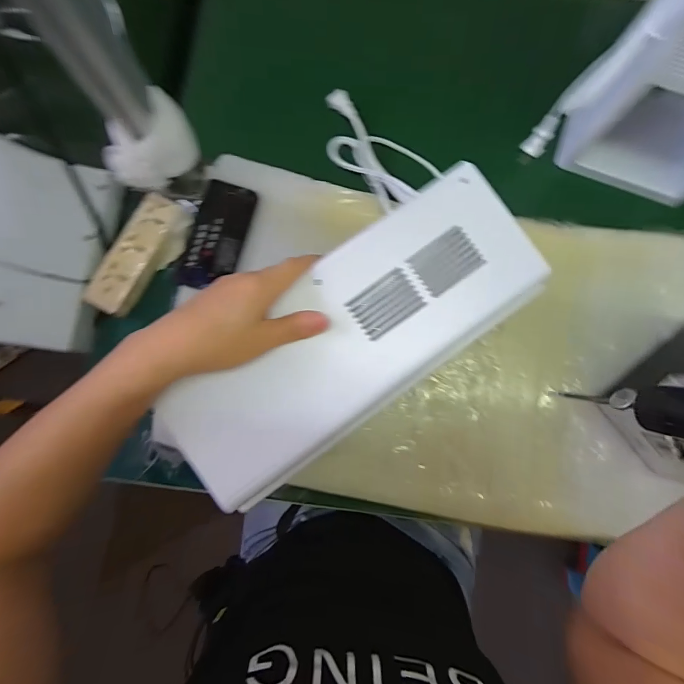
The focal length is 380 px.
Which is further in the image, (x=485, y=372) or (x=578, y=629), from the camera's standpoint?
(x=485, y=372)

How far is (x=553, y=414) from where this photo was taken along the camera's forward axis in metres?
0.52

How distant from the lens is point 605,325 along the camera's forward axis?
54.0cm

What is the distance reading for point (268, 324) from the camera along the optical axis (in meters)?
0.30

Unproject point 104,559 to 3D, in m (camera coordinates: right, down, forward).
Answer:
(-0.386, 0.354, 0.614)

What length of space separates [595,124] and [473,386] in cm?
38.6

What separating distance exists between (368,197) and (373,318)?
286mm

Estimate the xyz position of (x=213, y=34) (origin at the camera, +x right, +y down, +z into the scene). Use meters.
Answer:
(-0.200, -0.481, 0.592)

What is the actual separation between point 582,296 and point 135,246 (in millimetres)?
630

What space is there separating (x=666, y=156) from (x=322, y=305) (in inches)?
24.21

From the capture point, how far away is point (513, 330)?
0.53 meters

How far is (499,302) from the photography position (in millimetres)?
329

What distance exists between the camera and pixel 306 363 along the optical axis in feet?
1.05

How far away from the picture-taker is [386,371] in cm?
32.7

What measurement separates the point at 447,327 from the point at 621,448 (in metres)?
0.36

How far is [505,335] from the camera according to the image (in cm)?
53.3

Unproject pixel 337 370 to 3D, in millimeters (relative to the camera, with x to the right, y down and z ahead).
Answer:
(-4, 25, 324)

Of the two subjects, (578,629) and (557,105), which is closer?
(578,629)

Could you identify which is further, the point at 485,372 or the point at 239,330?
the point at 485,372

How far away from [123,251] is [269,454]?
0.37 meters

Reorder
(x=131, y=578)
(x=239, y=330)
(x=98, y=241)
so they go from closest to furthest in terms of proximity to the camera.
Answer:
(x=239, y=330) < (x=98, y=241) < (x=131, y=578)

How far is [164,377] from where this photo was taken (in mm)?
269

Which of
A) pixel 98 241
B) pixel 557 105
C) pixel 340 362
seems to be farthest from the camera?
pixel 98 241
